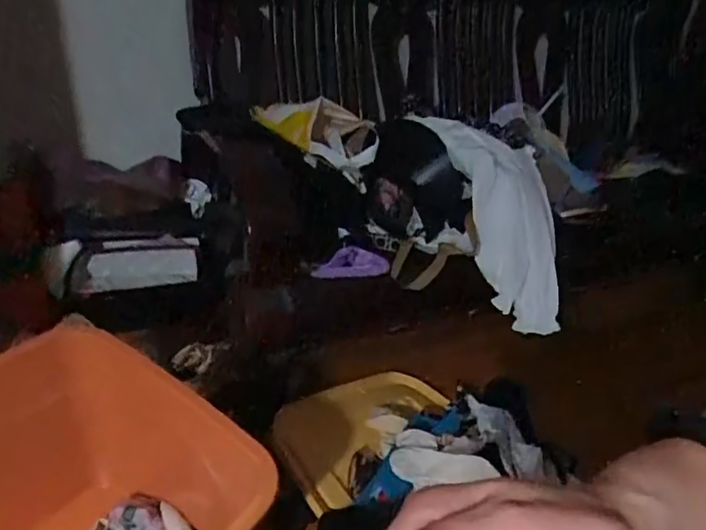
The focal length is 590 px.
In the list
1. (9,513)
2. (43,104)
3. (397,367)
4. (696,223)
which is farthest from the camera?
(696,223)

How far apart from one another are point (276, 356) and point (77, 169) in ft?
2.023

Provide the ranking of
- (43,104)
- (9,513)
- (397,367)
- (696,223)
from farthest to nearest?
(696,223) > (397,367) > (43,104) > (9,513)

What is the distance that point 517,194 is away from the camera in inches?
50.32

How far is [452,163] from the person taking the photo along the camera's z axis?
1.262m

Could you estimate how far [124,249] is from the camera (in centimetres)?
149.3

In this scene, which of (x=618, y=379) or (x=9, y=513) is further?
(x=618, y=379)

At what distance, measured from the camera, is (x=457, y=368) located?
53.25 inches

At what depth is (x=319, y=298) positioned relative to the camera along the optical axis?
122.6cm

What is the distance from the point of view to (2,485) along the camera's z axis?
3.346 ft

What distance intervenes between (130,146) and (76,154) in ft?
0.383

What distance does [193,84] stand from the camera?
1.205m

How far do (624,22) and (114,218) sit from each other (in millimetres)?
1301

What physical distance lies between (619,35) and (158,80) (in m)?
1.075

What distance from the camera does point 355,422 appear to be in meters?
1.206

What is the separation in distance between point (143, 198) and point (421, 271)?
704 millimetres

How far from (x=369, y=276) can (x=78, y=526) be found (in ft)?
2.333

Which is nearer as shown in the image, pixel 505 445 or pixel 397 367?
pixel 505 445

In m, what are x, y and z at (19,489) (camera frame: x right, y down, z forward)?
(-0.586, 0.394, 1.029)

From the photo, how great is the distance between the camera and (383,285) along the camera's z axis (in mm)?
1178

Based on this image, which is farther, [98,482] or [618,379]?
[618,379]

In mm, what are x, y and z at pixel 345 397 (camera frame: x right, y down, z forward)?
(-15, 274, 1218)

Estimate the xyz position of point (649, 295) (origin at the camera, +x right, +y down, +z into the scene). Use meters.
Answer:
(0.688, 0.071, 1.359)
